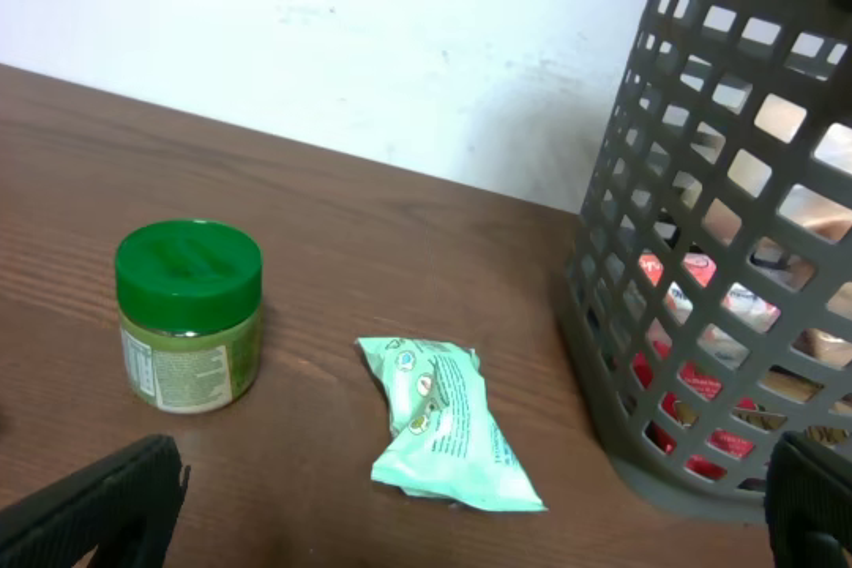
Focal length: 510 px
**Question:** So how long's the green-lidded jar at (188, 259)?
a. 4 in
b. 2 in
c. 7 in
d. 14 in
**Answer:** a

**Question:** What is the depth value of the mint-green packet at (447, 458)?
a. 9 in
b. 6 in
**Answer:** a

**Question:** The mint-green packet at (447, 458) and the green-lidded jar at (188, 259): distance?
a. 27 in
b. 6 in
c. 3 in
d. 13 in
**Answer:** b

